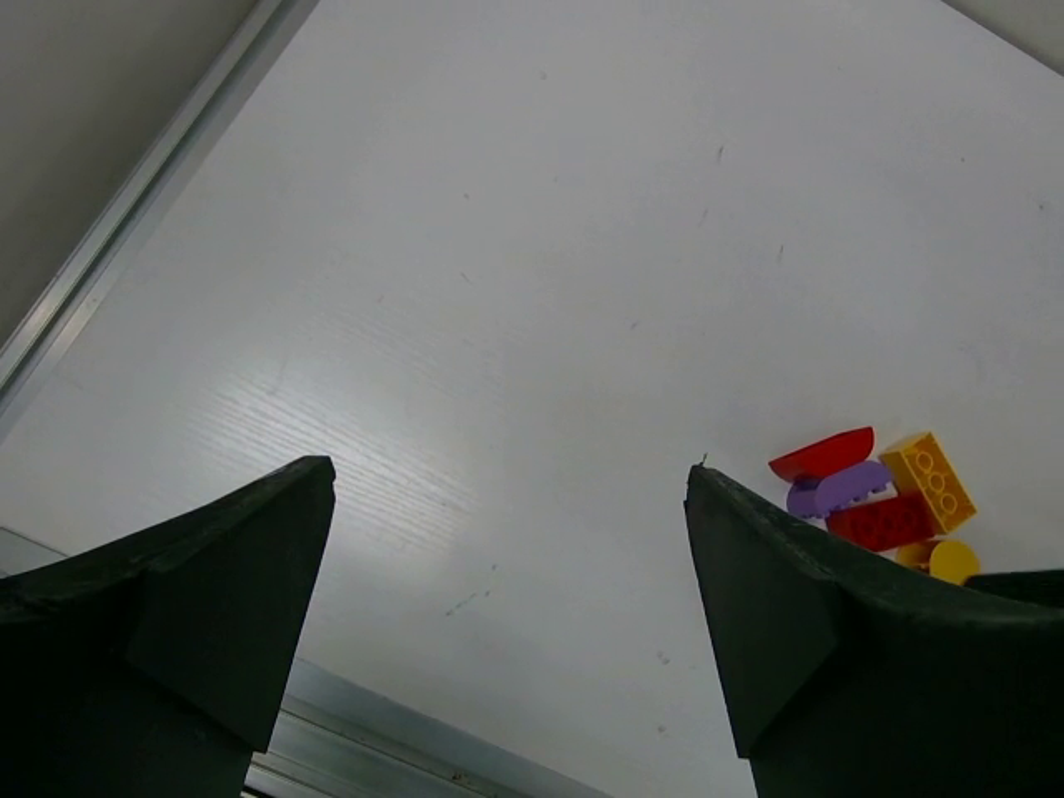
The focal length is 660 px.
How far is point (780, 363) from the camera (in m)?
0.46
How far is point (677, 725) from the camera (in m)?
0.39
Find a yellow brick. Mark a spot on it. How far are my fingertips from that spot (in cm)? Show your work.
Where the fingertips would meet: pixel (505, 478), depth ≈ 14.9 cm
Yellow brick: pixel (918, 464), depth ≈ 44.8 cm
Forward = object depth − fingertip depth = 44.8 − 14.9 = 29.9 cm
Right of the fingertips ≈ 27.3 cm
Down from the fingertips ≈ 2.5 cm
Distance = √(forward² + right² + down²) = √(29.9² + 27.3² + 2.5²) = 40.6 cm
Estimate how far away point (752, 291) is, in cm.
46.2
